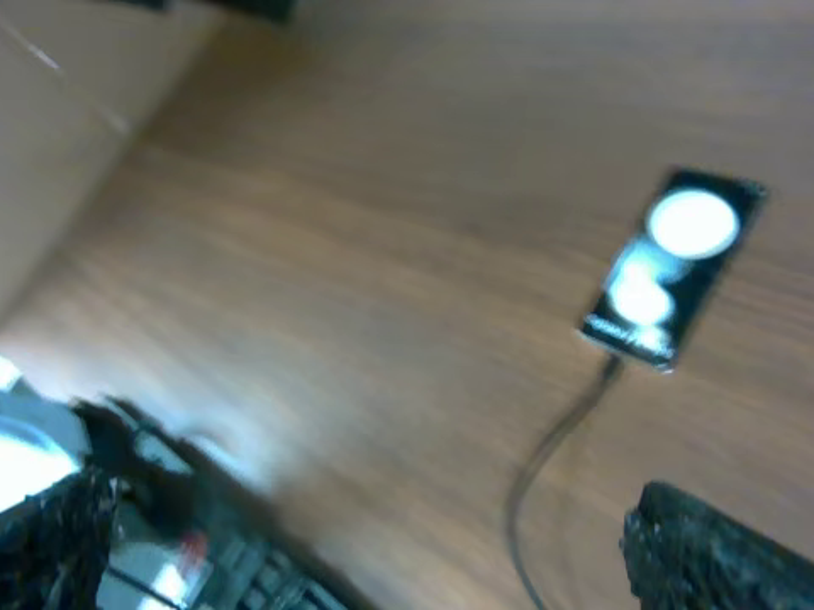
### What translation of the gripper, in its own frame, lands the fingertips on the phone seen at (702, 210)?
Right by 0.253 m, then down by 0.040 m, then forward by 0.348 m.

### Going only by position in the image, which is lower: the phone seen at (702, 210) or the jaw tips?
The jaw tips.

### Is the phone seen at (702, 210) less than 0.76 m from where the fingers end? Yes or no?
Yes.

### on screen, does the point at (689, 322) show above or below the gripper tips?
Above.

